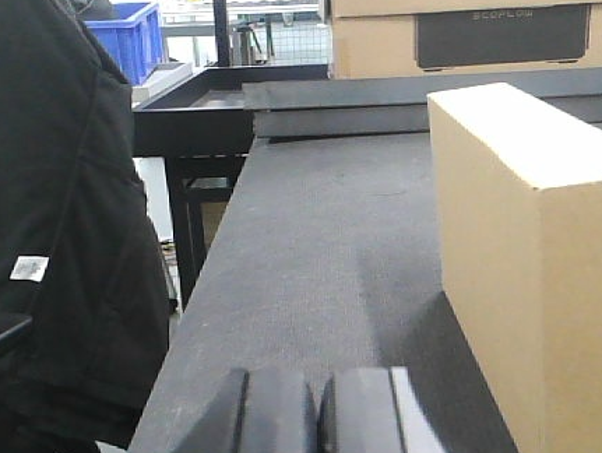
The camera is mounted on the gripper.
distance camera the black jacket near (2, 190)
[A] 24 centimetres
[B] 56 centimetres
[C] 36 centimetres
[D] 85 centimetres
[D] 85 centimetres
distance camera the spot at (390, 80)
[A] 412 centimetres
[B] 96 centimetres
[C] 852 centimetres
[D] 199 centimetres
[B] 96 centimetres
distance camera the spot at (233, 150)
[A] 306 centimetres
[B] 1397 centimetres
[C] 143 centimetres
[D] 654 centimetres
[C] 143 centimetres
distance camera the spot at (530, 164)
[A] 92 centimetres
[B] 42 centimetres
[C] 29 centimetres
[D] 62 centimetres
[C] 29 centimetres
